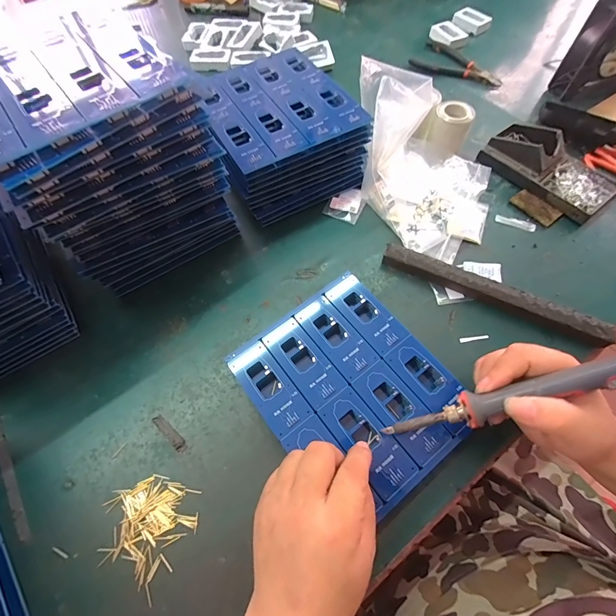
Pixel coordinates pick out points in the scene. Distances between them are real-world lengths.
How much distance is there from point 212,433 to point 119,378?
11.4cm

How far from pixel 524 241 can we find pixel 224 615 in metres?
0.478

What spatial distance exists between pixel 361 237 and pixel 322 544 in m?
0.316

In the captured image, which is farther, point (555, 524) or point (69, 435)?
point (555, 524)

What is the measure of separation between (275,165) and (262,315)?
16.6cm

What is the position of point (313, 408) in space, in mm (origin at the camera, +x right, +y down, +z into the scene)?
(5, 92, 301)

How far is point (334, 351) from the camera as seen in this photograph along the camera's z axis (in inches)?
12.73

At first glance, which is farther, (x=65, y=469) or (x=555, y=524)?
(x=555, y=524)

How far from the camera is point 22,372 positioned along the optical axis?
0.338 metres

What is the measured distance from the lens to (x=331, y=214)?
0.420 m

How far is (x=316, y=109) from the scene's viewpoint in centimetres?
38.1

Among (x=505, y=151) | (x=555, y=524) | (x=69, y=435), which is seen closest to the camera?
(x=69, y=435)

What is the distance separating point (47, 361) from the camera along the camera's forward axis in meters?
0.343

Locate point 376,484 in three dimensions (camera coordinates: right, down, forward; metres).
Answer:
(0.057, 0.147, 0.272)

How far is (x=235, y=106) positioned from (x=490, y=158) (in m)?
0.343

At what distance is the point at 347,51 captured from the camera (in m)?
0.595

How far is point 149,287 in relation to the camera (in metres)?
0.381

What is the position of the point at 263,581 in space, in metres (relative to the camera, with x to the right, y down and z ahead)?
(-0.030, 0.182, 0.217)

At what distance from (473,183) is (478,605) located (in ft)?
1.418

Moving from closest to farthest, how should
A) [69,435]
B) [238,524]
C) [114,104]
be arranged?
[114,104], [238,524], [69,435]

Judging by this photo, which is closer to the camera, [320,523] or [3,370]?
[320,523]

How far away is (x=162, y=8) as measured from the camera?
693mm

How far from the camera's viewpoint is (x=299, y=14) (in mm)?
635
